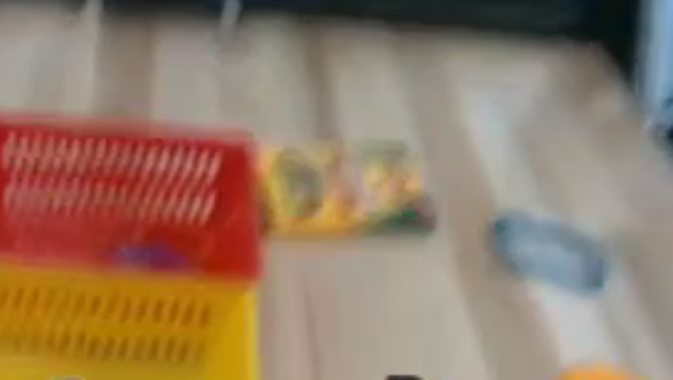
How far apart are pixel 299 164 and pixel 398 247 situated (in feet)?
0.26

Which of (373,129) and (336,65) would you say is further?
(336,65)

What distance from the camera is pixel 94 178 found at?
16.99 inches

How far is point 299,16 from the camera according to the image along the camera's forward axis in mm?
676

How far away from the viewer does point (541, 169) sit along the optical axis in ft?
1.88

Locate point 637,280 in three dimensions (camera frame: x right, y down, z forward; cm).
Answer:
(17.0, 5.4, 50.3)

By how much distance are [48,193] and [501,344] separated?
25.9cm

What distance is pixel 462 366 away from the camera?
420 millimetres

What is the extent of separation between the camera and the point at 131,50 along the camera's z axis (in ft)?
1.95

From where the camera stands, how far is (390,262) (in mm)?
469

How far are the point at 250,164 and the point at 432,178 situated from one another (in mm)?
161

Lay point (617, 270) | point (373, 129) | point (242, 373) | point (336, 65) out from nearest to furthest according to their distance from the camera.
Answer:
point (242, 373) < point (617, 270) < point (373, 129) < point (336, 65)

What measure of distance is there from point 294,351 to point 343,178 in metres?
0.14

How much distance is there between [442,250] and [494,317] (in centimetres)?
5.4

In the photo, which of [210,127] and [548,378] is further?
[210,127]

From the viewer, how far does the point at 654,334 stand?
47.0 cm

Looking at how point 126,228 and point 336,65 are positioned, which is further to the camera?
point 336,65

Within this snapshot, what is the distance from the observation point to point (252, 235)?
37.5 cm

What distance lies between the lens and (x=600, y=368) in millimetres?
432

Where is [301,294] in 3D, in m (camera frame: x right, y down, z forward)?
(-0.019, 0.057, 0.434)

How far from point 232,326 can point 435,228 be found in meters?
0.18

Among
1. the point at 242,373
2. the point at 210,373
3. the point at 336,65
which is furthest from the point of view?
the point at 336,65

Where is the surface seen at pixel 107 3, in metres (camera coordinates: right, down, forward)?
(-0.182, -0.149, 0.631)
